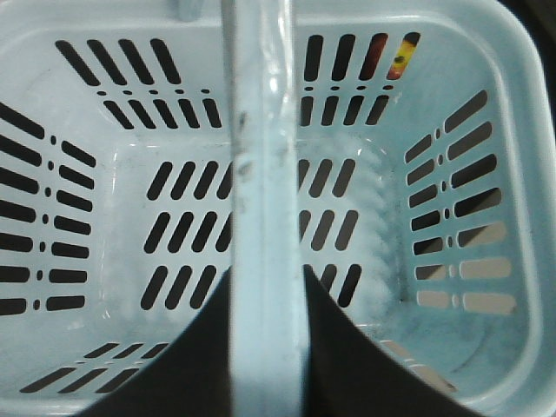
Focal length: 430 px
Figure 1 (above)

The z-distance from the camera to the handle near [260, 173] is 88 mm.
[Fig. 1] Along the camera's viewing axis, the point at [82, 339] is 286 mm out.
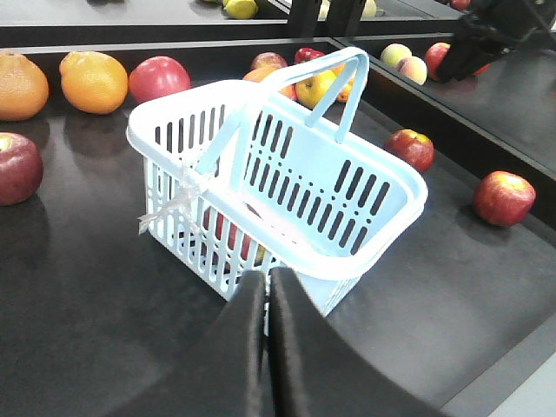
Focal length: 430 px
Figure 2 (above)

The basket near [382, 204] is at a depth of 466 mm.
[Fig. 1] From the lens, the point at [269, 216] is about 86 mm away.
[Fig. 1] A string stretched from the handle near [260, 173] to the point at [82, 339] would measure 253 mm.
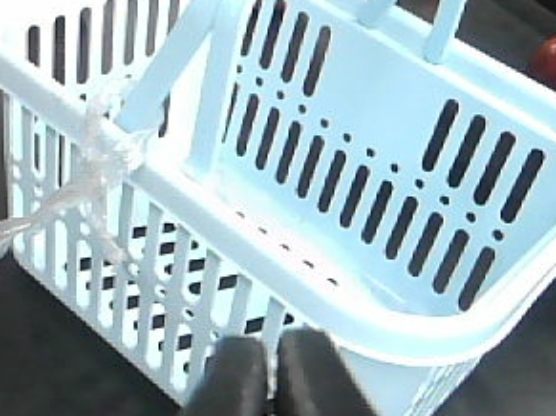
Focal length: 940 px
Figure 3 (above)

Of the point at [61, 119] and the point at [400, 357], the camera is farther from the point at [61, 119].
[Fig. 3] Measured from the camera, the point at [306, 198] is 559 mm away.
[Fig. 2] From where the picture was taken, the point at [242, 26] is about 959 mm away.
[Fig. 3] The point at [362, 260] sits 546 mm from the camera.
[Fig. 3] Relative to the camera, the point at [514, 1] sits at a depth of 887 mm.
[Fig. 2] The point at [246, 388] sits 64 mm from the camera.
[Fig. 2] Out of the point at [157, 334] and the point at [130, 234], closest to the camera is the point at [157, 334].
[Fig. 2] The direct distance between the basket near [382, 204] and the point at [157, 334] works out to 267 mm.
